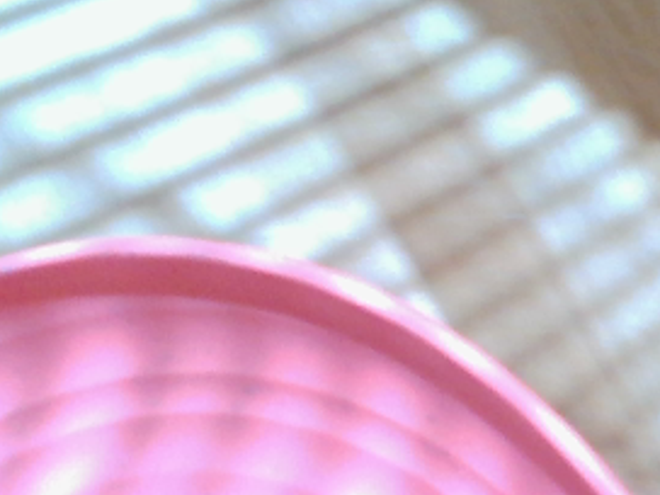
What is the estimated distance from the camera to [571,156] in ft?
1.54

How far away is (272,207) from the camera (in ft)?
1.35

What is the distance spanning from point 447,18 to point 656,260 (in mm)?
105

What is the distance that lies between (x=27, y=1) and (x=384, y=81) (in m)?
0.11

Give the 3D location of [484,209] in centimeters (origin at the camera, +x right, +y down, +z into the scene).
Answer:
(4.7, -1.2, 44.8)

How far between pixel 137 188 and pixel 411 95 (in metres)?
0.10

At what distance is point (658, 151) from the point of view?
0.49 m

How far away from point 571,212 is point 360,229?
7.9 centimetres

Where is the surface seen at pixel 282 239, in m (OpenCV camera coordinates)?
(-0.013, -0.002, 0.413)

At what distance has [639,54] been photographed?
494 millimetres

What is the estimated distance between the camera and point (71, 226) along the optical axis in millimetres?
383

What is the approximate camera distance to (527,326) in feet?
1.47

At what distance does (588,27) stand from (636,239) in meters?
0.07

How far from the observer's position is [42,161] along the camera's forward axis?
383mm

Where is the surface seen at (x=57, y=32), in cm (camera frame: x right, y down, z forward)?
(-6.9, -5.5, 39.3)

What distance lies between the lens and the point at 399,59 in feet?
1.46

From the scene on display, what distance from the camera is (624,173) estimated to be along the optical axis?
0.48m
